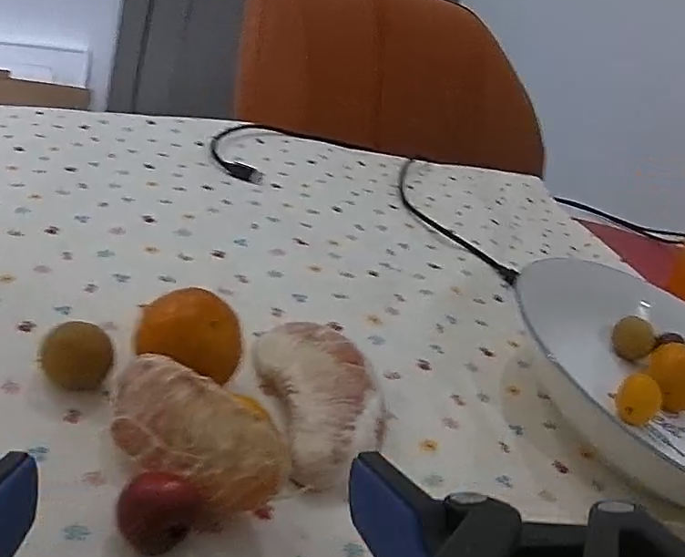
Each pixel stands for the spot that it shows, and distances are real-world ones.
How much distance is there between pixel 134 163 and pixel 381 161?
239mm

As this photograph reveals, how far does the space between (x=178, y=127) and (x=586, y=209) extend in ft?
1.50

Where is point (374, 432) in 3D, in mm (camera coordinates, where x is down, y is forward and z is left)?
(56, 246, -13)

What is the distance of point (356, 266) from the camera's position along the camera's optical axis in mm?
390

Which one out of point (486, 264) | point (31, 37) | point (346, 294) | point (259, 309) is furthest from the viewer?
point (31, 37)

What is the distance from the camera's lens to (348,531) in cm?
21.7

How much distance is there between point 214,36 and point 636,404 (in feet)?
5.14

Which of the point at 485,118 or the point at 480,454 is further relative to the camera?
the point at 485,118

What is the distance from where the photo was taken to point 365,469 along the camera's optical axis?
13.7cm

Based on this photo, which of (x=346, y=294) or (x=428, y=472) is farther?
(x=346, y=294)

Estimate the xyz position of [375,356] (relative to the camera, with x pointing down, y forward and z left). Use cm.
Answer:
(3.6, 31.1, -1.6)

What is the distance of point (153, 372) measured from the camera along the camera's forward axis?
213mm

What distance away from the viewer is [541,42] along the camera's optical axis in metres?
1.47

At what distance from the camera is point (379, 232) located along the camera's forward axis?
45.3 cm

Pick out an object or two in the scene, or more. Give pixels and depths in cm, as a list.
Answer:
- red fruit (156, 511): 17.6 cm

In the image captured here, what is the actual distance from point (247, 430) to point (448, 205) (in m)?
0.38

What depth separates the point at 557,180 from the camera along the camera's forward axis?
1.42 metres

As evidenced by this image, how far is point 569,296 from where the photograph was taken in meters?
0.39
